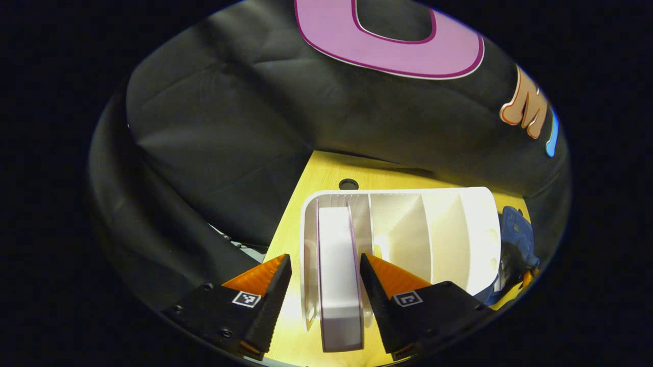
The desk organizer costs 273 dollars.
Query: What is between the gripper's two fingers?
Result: A slim pale book or box
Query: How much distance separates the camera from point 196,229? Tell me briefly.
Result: That's 14 inches.
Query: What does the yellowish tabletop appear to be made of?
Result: Light-coloured wood
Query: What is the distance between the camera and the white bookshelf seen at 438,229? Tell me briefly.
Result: About 10 inches from the camera.
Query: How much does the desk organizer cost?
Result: The desk organizer costs 273 dollars.
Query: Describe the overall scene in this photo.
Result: A wide-angle wrist view shows two dark gripper fingers with orange inner parts around a slim, pale box-like object with purple edges. Behind it, a white holder with dividers sits on a light yellow wooden surface. Black fabric with large colourful letters fills the background.
